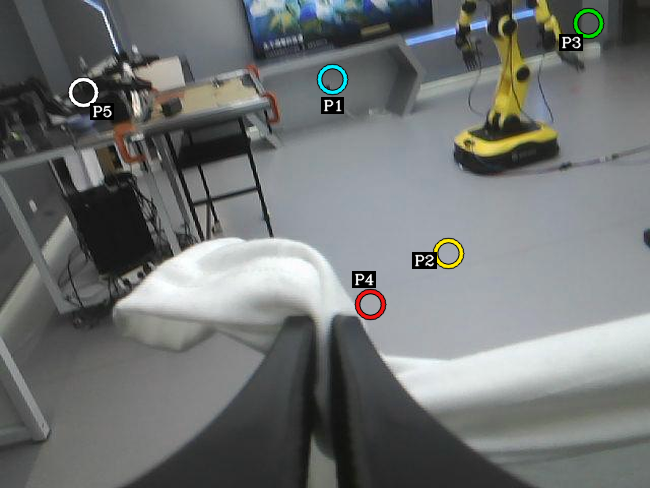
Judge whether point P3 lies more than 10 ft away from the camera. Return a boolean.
true
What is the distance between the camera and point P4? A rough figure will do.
The camera is 9 ft from point P4.
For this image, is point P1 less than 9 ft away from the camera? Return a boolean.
false
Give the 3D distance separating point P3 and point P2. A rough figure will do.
Roughly 12 ft.
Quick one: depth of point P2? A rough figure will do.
I'd say 10 ft.
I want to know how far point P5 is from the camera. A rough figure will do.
I'd estimate 9 ft.
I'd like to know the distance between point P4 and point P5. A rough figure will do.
~6 ft
